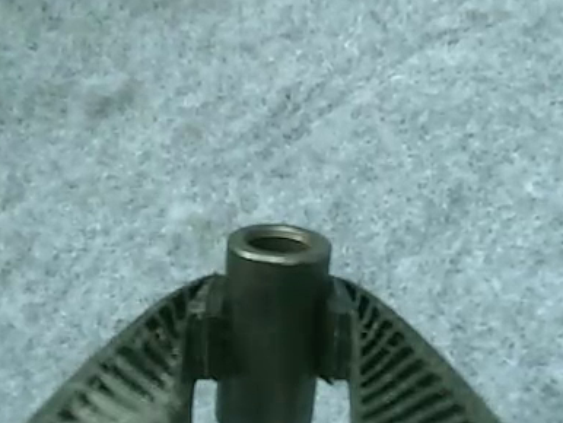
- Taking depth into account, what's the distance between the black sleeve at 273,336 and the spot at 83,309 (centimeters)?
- Approximately 8.8 centimeters
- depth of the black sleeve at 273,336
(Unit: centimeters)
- Approximately 11.4 centimeters
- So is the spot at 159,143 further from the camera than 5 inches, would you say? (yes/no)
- Yes
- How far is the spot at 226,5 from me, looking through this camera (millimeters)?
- Approximately 187 millimeters
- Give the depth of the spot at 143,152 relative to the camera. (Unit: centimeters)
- Approximately 18.7 centimeters
